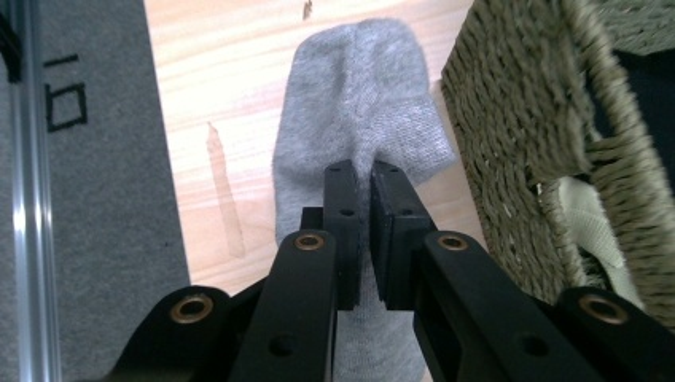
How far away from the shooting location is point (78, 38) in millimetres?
977

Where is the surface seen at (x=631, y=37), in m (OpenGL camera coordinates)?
(0.186, 0.098, -0.218)

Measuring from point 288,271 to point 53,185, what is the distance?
1120mm

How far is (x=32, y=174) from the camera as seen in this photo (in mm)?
910

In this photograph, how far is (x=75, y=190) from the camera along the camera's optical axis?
35.44 inches

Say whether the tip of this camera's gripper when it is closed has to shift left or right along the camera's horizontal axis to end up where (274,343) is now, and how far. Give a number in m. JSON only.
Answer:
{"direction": "left", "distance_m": 0.019}

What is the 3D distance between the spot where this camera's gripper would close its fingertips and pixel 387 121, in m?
0.032

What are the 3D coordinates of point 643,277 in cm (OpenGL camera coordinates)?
(8.9, -2.5, -10.0)

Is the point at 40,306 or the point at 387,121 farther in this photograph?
the point at 40,306

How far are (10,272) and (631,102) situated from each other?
1.206 metres

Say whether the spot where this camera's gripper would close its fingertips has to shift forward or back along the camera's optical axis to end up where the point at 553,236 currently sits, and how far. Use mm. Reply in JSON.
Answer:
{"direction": "forward", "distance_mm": 29}

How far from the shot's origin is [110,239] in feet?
2.861

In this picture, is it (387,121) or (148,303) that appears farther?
(148,303)

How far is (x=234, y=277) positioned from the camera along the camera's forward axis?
211 mm

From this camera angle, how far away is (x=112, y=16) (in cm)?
98.2

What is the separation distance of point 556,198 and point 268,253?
0.507 ft

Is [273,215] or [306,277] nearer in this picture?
[306,277]

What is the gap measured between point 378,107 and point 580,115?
6.6cm

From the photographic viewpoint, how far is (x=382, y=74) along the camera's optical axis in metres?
0.132

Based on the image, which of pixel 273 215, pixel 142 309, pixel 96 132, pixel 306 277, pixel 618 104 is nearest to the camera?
pixel 306 277

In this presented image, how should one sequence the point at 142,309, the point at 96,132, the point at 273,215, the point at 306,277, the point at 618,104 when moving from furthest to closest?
the point at 96,132
the point at 142,309
the point at 273,215
the point at 618,104
the point at 306,277

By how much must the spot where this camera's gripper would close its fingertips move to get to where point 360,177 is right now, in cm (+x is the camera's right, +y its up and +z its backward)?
(-0.2, 0.7, -0.8)

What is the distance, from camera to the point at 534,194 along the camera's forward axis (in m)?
0.148

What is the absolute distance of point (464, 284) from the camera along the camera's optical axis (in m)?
0.064

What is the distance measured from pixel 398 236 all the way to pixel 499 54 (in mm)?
109

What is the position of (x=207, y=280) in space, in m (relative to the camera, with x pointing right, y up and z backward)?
(-0.080, -0.055, -0.211)

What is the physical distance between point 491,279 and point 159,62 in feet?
0.832
